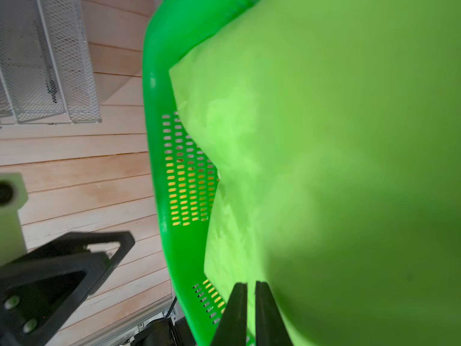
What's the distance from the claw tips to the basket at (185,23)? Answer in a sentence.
The basket at (185,23) lies roughly 0.170 m from the fingertips.
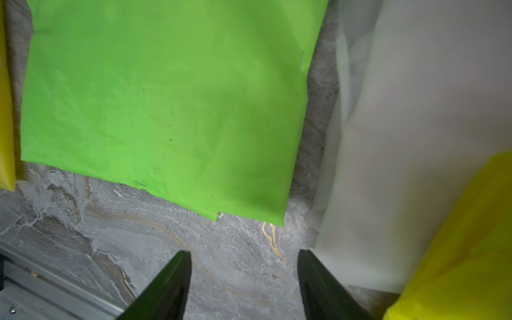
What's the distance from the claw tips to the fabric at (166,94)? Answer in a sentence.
The fabric at (166,94) lies roughly 0.117 m from the fingertips.
